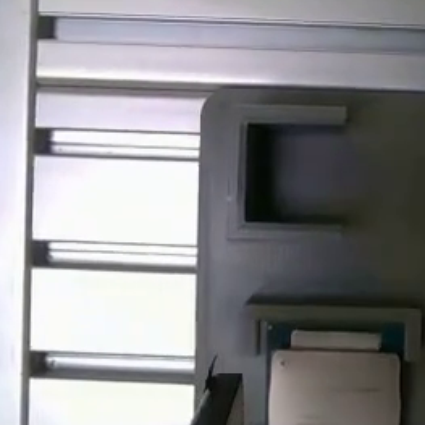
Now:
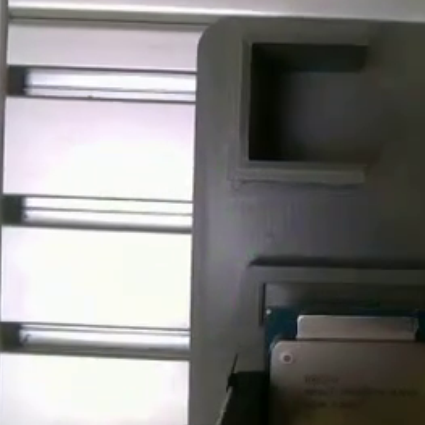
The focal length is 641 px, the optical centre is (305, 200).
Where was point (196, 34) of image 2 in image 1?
[199, 100]
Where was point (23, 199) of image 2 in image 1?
[49, 243]
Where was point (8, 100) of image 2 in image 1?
[36, 159]
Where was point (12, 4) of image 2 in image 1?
[39, 74]
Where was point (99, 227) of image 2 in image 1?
[116, 267]
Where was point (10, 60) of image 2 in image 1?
[38, 123]
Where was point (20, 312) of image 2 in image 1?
[47, 342]
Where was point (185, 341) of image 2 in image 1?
[190, 367]
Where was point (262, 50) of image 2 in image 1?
[256, 125]
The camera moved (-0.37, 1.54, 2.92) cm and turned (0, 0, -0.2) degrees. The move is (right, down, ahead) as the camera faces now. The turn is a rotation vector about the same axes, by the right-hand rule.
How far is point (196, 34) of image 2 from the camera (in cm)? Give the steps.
In image 1: (199, 100)
Lens distortion: small
With the camera's turn undone = (199, 100) rotated by (0, 0, 0.2) degrees = (199, 100)
Shift in y = 100 - 34 = 66 px
Pixels from centre = 100 - 200 = -100 px
Depth = (focal length * move down - pixels from centre * move ahead) / shift = (641 * 1.54 - (-100) * 2.92) / 66 = (987.14 - (-292)) / 66 = 1279.14 / 66 = 19.4 cm
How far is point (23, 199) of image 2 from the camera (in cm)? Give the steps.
In image 1: (49, 243)
Lens distortion: small
With the camera's turn undone = (49, 243) rotated by (0, 0, 0.2) degrees = (49, 242)
Shift in y = 242 - 199 = 43 px
Pixels from centre = 242 - 200 = 42 px
Depth = (focal length * move down - pixels from centre * move ahead) / shift = (641 * 1.54 - 42 * 2.92) / 43 = (987.14 - 122.64) / 43 = 864.5 / 43 = 20.1 cm
